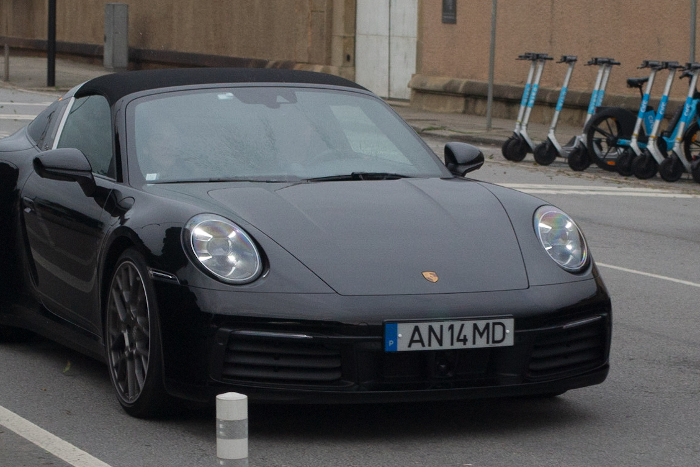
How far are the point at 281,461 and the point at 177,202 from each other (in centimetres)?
131

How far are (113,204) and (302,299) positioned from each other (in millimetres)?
1258

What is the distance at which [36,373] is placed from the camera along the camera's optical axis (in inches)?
342

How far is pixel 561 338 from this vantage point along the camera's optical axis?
7462mm

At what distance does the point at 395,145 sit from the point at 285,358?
1781 mm

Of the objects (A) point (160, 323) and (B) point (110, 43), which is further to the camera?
(B) point (110, 43)

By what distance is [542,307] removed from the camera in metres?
7.38

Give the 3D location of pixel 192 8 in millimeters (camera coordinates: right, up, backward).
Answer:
(-3590, 5128, -42587)

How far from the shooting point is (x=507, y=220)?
7815 mm

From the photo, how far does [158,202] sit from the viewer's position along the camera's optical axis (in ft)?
25.3

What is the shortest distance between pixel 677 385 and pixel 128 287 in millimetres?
2596

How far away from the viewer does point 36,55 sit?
172 feet

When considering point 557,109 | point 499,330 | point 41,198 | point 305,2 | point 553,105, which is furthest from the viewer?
point 305,2

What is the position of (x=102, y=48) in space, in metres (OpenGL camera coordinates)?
(-6.33, 4.74, -47.75)

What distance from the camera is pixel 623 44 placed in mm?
27601

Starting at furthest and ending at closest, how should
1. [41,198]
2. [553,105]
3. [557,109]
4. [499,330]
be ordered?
[553,105]
[557,109]
[41,198]
[499,330]

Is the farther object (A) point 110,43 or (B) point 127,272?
(A) point 110,43

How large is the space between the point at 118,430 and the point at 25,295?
68.8 inches

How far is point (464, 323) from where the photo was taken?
716 centimetres

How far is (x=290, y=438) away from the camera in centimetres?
733

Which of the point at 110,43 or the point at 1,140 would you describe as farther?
the point at 110,43

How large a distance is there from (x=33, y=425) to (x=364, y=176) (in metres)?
1.86

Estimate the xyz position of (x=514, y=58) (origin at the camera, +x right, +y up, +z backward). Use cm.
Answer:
(268, 285, -3042)
